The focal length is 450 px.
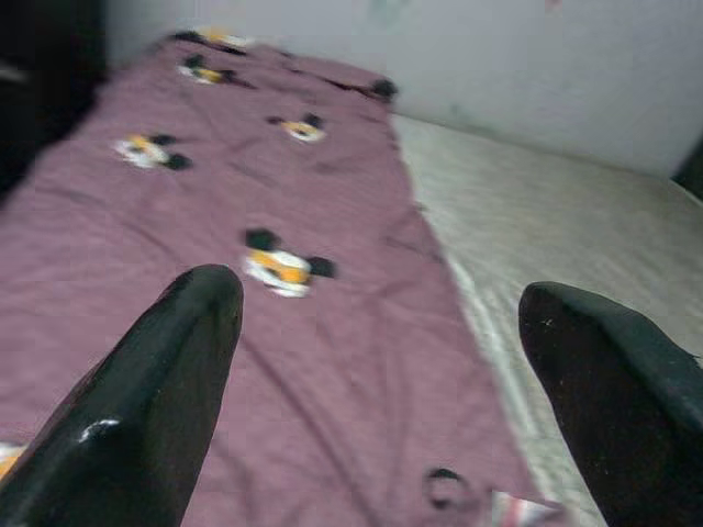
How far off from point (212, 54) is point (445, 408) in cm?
99.7

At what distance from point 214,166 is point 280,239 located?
8.59 inches

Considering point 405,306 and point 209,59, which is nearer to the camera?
point 405,306

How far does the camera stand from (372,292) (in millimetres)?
616

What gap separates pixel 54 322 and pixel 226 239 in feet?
0.757

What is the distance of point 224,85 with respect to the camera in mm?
1019

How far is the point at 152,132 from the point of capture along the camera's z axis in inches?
31.65

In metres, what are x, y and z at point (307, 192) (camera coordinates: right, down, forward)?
(-0.082, -0.123, 0.785)

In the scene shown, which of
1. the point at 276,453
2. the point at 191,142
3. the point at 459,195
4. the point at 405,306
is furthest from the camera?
the point at 459,195

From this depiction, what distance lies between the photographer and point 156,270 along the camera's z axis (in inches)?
21.62

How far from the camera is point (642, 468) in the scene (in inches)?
2.50

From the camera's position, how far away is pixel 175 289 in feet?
0.278

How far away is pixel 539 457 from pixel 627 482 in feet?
1.662

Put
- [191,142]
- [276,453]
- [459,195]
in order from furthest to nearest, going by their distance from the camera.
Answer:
[459,195], [191,142], [276,453]

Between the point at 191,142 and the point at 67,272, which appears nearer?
the point at 67,272

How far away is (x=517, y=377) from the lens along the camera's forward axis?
59.6 centimetres

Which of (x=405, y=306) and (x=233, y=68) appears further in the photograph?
(x=233, y=68)

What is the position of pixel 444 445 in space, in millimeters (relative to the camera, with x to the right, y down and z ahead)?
(92, 184, 454)

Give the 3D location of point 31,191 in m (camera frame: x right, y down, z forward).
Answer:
(-0.452, -0.101, 0.628)

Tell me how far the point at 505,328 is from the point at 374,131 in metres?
0.585

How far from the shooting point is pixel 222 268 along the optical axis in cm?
9.7

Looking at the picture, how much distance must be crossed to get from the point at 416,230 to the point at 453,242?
9.1cm

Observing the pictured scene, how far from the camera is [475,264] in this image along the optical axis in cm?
78.7
